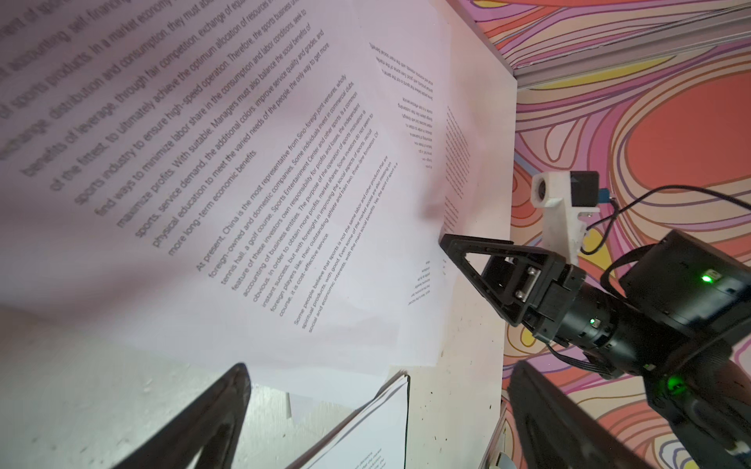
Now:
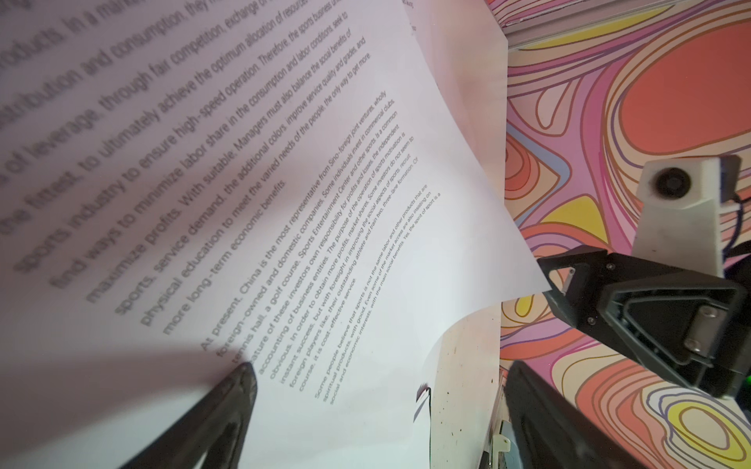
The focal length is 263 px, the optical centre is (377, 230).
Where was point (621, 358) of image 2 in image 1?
[633, 400]
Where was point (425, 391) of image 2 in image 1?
[403, 376]
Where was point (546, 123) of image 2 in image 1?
[554, 157]
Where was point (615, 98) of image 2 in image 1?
[620, 136]
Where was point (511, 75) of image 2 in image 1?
[520, 111]
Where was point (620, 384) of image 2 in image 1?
[632, 429]
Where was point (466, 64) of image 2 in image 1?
[465, 98]
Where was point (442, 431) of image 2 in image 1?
[423, 428]
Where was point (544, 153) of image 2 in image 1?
hidden
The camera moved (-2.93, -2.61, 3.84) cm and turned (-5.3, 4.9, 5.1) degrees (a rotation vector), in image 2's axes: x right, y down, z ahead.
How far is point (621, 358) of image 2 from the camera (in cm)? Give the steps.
Same point in image 1: (633, 400)
Lens distortion: small, but non-square pixels can throw off triangulation
Estimated depth ~ 53.8 cm
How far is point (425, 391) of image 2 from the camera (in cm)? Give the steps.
Same point in image 1: (403, 376)
Lens distortion: small, but non-square pixels can throw off triangulation
Estimated depth ~ 24.2 cm
